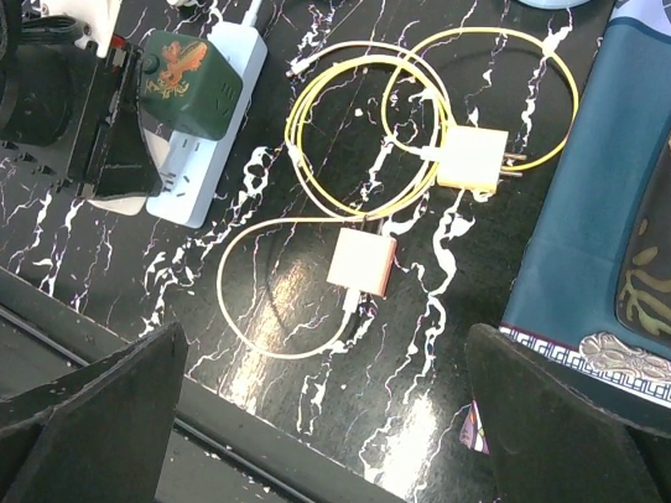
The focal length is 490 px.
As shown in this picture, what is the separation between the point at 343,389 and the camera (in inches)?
14.41

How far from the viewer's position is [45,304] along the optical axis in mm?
449

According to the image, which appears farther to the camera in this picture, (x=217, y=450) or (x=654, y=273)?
(x=217, y=450)

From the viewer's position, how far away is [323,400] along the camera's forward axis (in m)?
0.368

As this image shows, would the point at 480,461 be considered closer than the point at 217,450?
Yes

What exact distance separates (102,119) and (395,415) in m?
0.279

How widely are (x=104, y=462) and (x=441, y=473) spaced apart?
0.299 meters

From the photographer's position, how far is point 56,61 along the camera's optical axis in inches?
10.42

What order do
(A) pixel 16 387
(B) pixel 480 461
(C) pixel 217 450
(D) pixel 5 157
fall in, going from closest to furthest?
1. (B) pixel 480 461
2. (C) pixel 217 450
3. (A) pixel 16 387
4. (D) pixel 5 157

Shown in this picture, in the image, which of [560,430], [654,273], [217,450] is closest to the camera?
[560,430]

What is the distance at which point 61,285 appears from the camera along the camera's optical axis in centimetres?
44.4

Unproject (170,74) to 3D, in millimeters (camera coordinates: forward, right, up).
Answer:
(346, -117, 125)

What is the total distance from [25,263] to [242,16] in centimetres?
30.9

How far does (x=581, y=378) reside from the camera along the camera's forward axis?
9.7cm

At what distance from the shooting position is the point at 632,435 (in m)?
0.067

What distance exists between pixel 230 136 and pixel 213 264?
0.355 feet

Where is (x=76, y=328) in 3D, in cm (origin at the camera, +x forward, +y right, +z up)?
(43.7, -23.8, -7.1)

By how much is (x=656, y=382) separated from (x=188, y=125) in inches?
14.58

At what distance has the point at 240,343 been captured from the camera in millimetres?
392

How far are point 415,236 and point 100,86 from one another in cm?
23.1

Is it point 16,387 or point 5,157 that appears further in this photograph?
point 5,157

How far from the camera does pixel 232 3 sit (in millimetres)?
447

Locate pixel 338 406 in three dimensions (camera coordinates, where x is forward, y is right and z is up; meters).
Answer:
(0.365, 0.002, -0.118)
